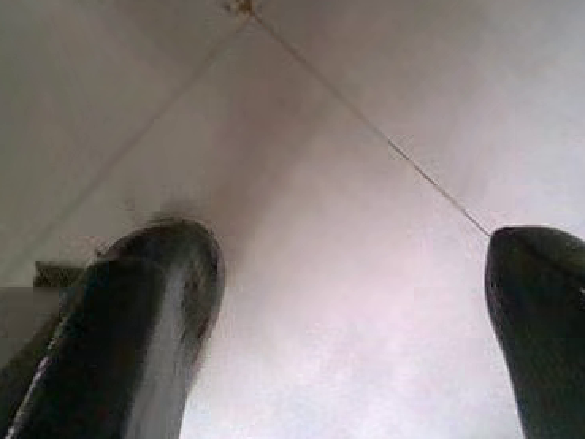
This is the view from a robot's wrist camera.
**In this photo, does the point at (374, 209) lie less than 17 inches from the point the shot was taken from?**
nope

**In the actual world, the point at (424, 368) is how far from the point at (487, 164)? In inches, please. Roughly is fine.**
around 9 inches

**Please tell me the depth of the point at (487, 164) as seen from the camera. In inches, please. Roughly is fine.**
around 26 inches

